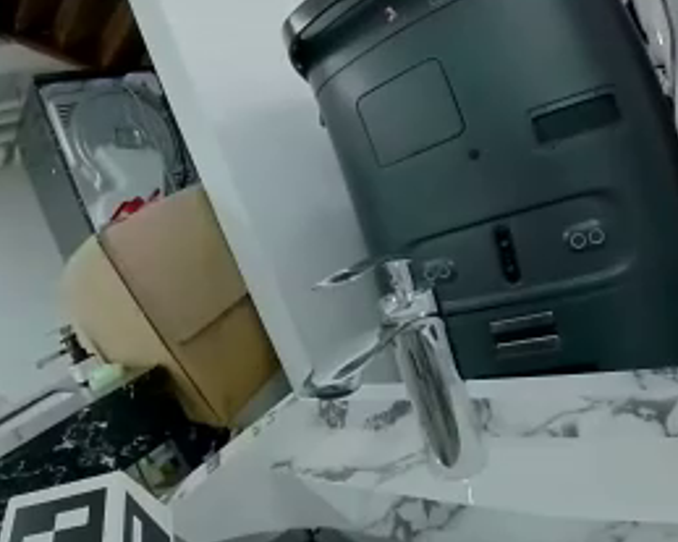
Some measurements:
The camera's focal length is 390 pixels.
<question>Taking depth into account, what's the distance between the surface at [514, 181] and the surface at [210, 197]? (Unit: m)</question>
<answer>~0.567 meters</answer>
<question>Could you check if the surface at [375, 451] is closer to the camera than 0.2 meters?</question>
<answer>nope</answer>
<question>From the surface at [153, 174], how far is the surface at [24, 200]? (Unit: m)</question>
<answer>~2.120 meters</answer>
